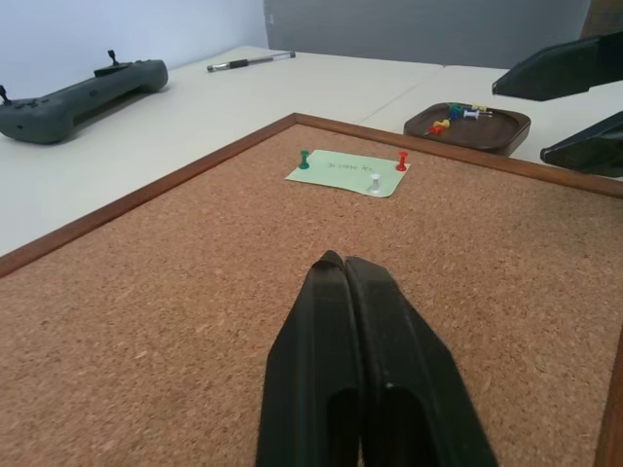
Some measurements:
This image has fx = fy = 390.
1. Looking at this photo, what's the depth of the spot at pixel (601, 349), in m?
Its depth is about 0.144 m.
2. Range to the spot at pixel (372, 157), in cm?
Close to 28.9 cm.
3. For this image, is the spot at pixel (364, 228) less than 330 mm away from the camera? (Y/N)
Y
